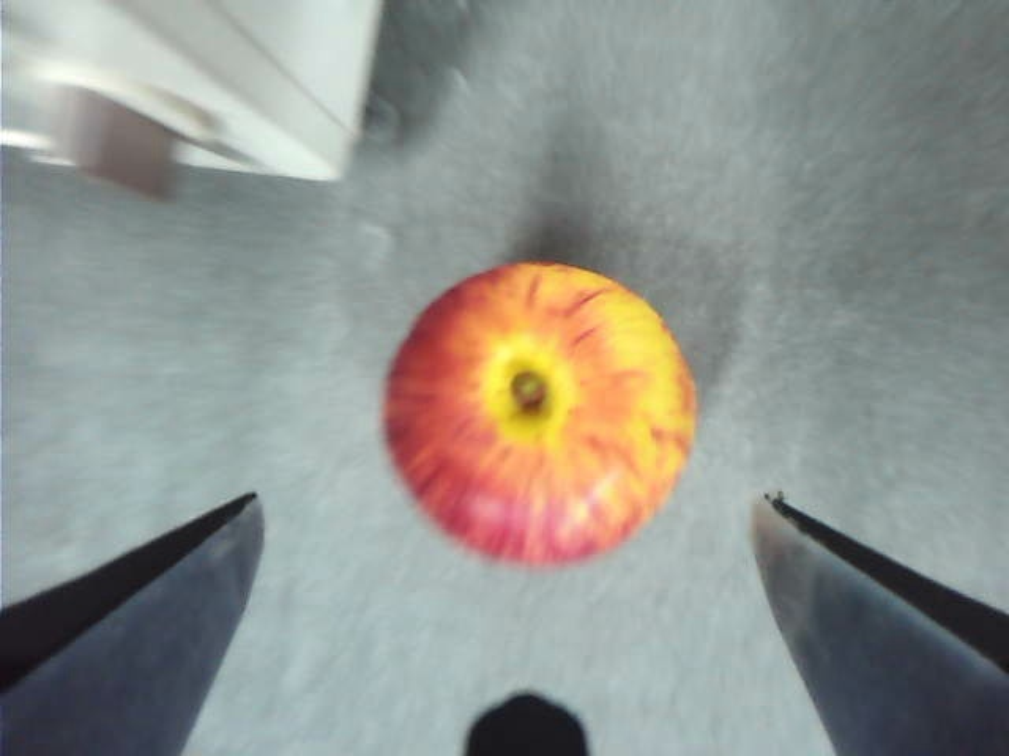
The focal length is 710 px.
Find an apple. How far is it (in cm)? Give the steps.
Position in the image: (541, 405)
Edges: (408, 334), (670, 491)
Size in pixels = sqrt((670 - 408)^2 + (491 - 334)^2) = 305 px
Physical size ≈ 7.1 cm
Distance = focal length * physical size / size in pixels = 710 * 7.1 / 305 = 16.5 cm
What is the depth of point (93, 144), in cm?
14.6
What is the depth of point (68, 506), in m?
0.238
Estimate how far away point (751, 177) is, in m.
0.210
